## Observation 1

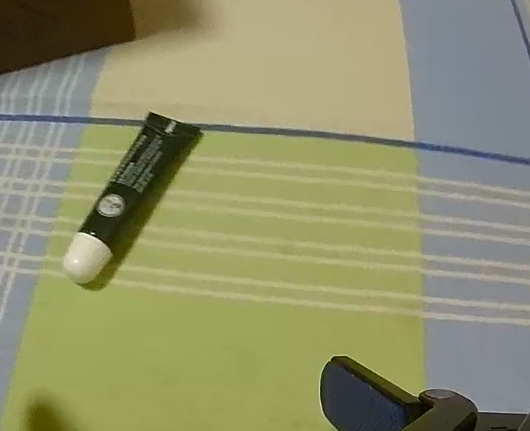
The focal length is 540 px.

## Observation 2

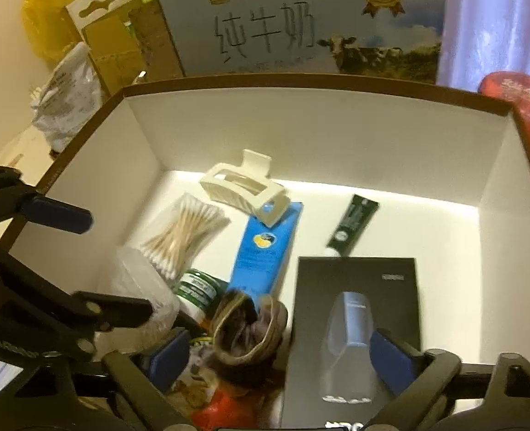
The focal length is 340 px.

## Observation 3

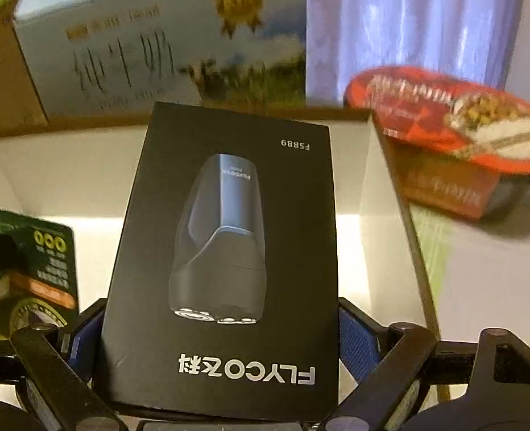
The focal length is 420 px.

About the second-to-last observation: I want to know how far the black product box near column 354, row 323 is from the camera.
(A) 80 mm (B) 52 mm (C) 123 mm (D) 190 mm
D
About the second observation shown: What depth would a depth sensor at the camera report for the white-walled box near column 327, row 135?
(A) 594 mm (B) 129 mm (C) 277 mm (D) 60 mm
C
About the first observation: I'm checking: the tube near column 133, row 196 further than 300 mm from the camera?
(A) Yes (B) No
B
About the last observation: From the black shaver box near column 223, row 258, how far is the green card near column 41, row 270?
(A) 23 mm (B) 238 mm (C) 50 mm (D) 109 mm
D
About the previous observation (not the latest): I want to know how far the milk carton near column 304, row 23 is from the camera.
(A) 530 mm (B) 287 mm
B
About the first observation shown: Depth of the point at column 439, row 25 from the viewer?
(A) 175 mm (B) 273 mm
B
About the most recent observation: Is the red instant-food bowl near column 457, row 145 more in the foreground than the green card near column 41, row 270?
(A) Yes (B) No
B
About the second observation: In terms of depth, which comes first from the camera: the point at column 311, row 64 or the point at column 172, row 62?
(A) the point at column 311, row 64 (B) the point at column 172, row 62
A
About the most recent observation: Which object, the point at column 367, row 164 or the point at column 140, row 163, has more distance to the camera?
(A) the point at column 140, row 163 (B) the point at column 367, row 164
B
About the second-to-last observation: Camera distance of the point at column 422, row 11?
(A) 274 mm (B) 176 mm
A
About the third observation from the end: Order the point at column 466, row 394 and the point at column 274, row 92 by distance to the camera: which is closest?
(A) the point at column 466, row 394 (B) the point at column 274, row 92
A
